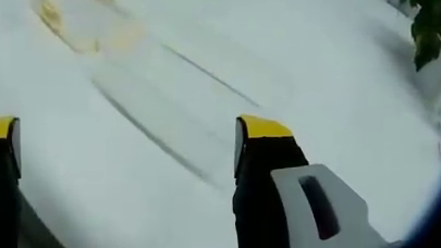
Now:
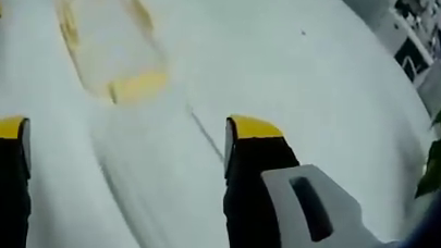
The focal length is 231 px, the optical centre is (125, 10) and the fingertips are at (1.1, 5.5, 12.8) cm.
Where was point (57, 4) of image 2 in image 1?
[32, 4]
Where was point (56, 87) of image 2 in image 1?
[51, 56]
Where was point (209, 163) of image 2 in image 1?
[197, 78]
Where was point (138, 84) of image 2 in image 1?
[115, 39]
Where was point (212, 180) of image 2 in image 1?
[206, 90]
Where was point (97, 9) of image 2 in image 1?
out of view
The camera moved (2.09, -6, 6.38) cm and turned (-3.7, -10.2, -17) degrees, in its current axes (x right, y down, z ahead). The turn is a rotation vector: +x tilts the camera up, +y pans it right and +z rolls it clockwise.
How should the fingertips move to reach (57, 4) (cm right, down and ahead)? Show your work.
In image 1: (32, 4)
Lens distortion: small
With the camera's turn undone = (32, 4) rotated by (3.7, 10.2, 17) degrees = (84, -30)
Parallax in y = -30 - 4 = -34 px
Pixels from centre = -30 - 10 = -40 px
Depth = (focal length × move down - pixels from centre × move ahead) / parallax = (231 × (-6) - (-40) × 6.38) / (-34) = (-1386 - (-255.2)) / (-34) = -1130.8 / (-34) = 33.3 cm
Right of the camera ≈ -10.1 cm
Down from the camera ≈ -0.9 cm
From the fingertips = (right, down, depth) - fingertips = (-10.1, -0.9, 33.3) - (1.1, 5.5, 12.8) = (-11.2, -6.4, 20.5) cm
Between the fingers? no
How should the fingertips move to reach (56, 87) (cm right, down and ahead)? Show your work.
In image 1: (51, 56)
Lens distortion: small
With the camera's turn undone = (51, 56) rotated by (3.7, 10.2, 17) degrees = (87, 23)
Parallax in y = 23 - 87 = -64 px
Pixels from centre = 23 - 10 = 13 px
Depth = (focal length × move down - pixels from centre × move ahead) / parallax = (231 × (-6) - 13 × 6.38) / (-64) = (-1386 - 82.94) / (-64) = -1468.94 / (-64) = 23.0 cm
Right of the camera ≈ -7.4 cm
Down from the camera ≈ 8.2 cm
From the fingertips = (right, down, depth) - fingertips = (-7.4, 8.2, 23.0) - (1.1, 5.5, 12.8) = (-8.5, 2.7, 10.2) cm
Between the fingers? no
